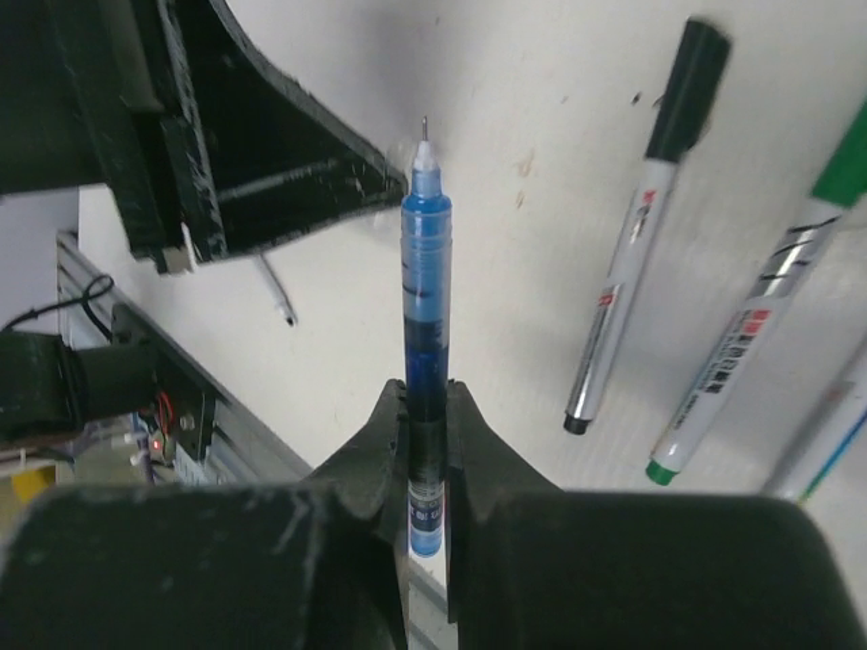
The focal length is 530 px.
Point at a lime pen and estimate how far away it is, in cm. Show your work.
Position in the image: (841, 183)
Endpoints: (753, 287), (786, 308)
Apparent size = √((786 - 753)² + (308 - 287)²) = 39 px
Actual size ≈ 1.1 cm
Distance = focal length · actual size / apparent size = 530 · 1.1 / 39 = 14.9 cm
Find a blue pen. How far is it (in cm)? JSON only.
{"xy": [426, 217], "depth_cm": 9.5}
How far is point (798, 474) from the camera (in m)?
0.151
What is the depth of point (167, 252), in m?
0.155
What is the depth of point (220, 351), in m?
0.390
